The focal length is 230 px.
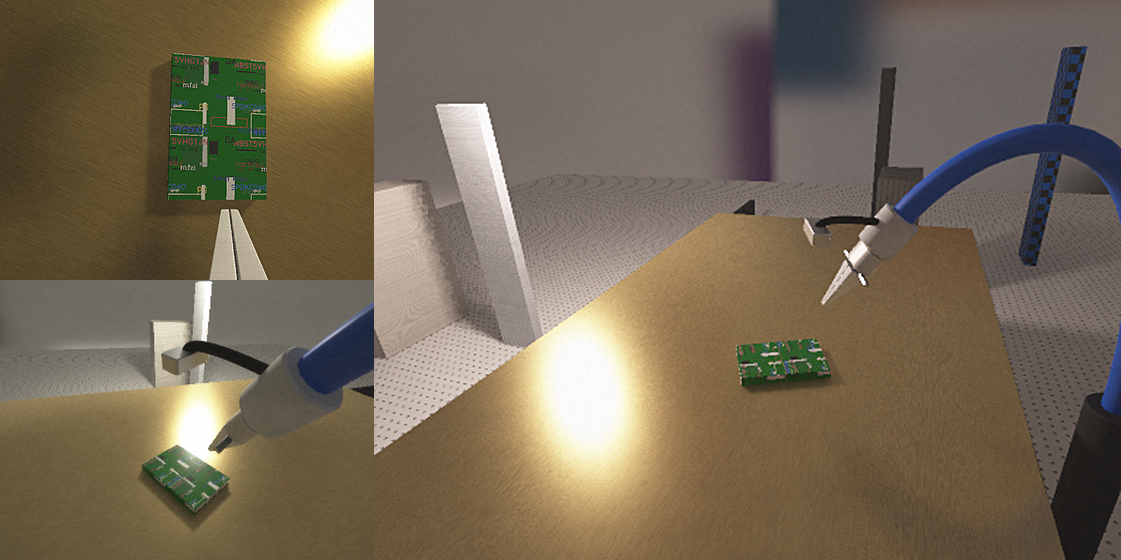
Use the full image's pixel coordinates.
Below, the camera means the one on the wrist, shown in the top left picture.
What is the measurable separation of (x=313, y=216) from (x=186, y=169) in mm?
190

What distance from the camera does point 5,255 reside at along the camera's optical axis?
10.60 inches

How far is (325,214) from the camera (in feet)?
1.013

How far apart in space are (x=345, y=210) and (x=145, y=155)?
28.7 centimetres

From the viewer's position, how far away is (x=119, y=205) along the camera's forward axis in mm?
286

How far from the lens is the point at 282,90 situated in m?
0.324

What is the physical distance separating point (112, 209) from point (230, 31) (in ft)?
0.933

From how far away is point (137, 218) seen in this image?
0.939 ft

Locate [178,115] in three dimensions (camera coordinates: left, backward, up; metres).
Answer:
(0.010, -0.287, 0.029)

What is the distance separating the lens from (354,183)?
0.318 meters

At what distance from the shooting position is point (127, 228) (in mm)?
284

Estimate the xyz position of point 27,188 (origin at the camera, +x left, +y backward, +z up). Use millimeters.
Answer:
(185, -280, -56)

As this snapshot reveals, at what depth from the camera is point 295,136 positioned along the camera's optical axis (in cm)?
31.8

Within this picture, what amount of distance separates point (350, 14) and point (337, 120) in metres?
0.169

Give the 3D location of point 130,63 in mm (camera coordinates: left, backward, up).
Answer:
(73, -308, 99)

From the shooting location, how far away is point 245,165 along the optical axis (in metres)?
0.287
